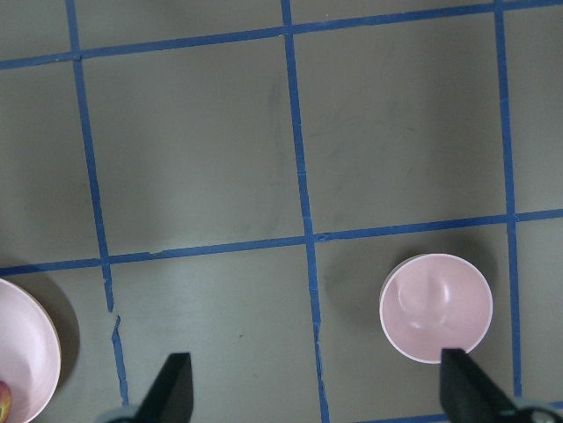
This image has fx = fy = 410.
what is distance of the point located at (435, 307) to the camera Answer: Somewhere near 18.8 inches.
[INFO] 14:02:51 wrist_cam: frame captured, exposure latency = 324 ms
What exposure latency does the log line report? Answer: The log line reports an exposure latency of 324 ms.
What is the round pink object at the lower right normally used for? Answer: It looks like a bowl, which is normally used for holding or serving food.
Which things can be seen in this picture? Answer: Two pale pink dishes, a partly visible reddish item, blue tape lines on a grey surface and two dark gripper fingers can be seen.
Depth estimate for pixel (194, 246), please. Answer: Roughly 18.9 inches.
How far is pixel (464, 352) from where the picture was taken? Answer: I'd say 5.6 inches.
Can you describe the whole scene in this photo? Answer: The camera looks down on a grey surface divided into a grid by strips of blue tape. A pale pink bowl sits at the lower right, and part of another pink dish with a reddish item in it shows at the lower left. Two dark, blurry gripper fingers poke in along the bottom edge.
